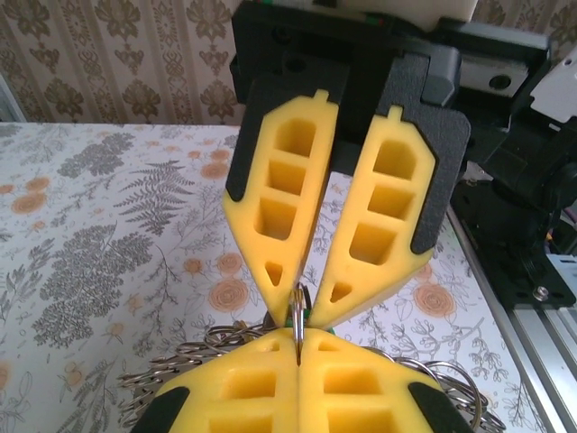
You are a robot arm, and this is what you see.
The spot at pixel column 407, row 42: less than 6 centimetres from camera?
Nope.
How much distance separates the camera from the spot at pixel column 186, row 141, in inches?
22.2 inches.
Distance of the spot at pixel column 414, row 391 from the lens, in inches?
2.4 inches.
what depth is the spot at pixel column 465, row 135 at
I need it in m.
0.095 metres.
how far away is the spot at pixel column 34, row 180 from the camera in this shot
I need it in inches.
18.9 inches.
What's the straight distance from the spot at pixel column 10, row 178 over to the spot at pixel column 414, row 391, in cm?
59.9 centimetres.
